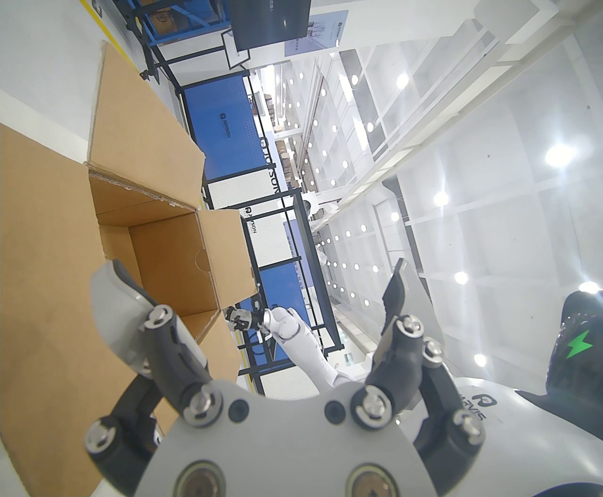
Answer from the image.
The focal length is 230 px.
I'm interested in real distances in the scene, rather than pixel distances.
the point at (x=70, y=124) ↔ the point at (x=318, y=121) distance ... 5.8 metres
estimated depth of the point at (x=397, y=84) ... 4.3 metres
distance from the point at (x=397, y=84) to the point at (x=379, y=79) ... 0.4 metres
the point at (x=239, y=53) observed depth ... 2.6 metres
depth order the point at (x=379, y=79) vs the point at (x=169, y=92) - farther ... The point at (x=379, y=79)
